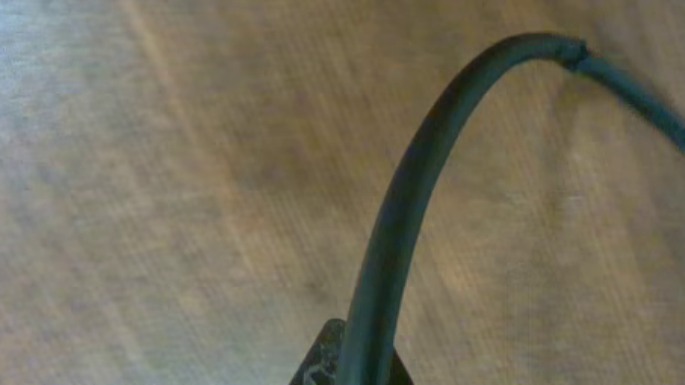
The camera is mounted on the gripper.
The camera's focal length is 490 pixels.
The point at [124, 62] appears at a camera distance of 11.9 cm.
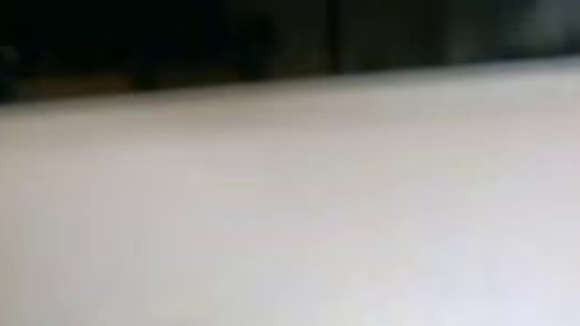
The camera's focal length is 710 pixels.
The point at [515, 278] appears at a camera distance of 66.1 cm.
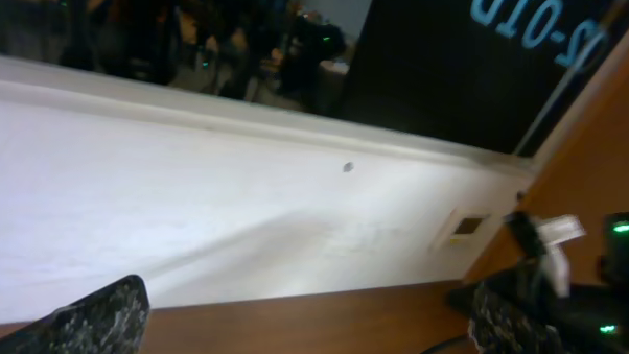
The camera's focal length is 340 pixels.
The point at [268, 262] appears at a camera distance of 64.4 cm.
